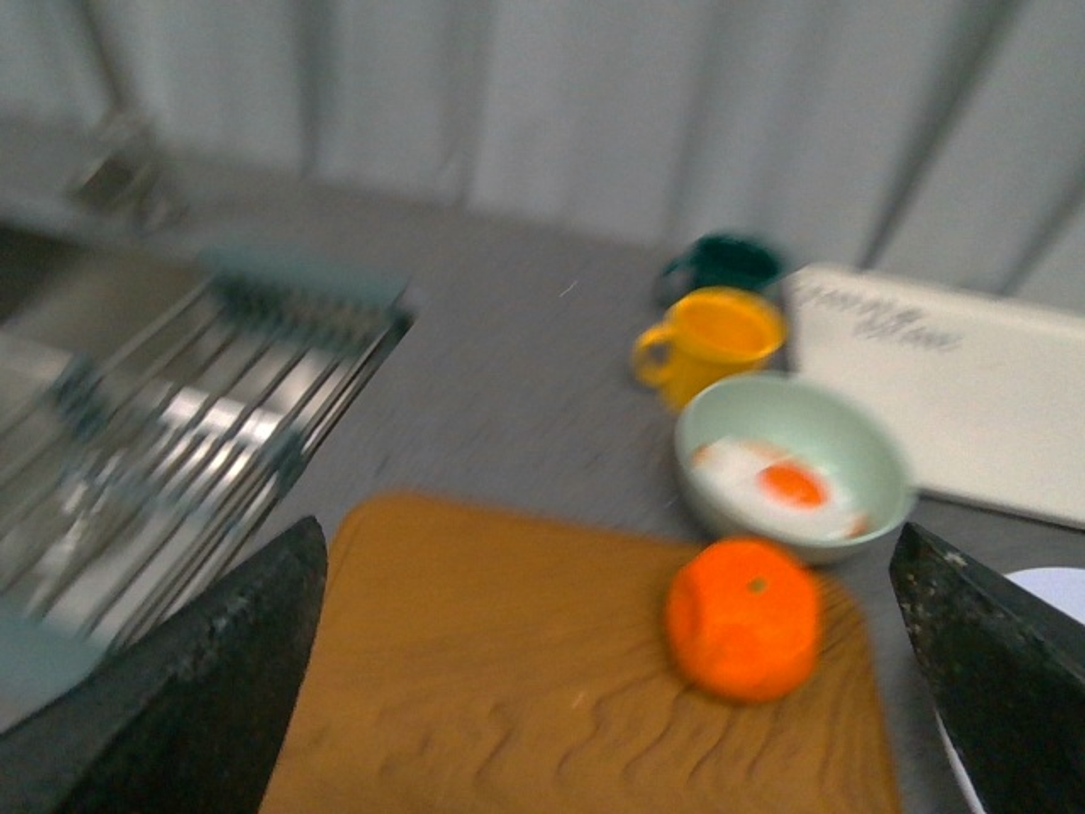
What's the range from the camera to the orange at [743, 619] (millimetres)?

302 millimetres or so.

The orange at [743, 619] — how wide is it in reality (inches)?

Around 2.8 inches, I'd say.

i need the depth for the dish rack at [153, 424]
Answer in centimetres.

Around 51.1 centimetres.

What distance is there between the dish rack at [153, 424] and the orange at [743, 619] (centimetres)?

~44.6 centimetres

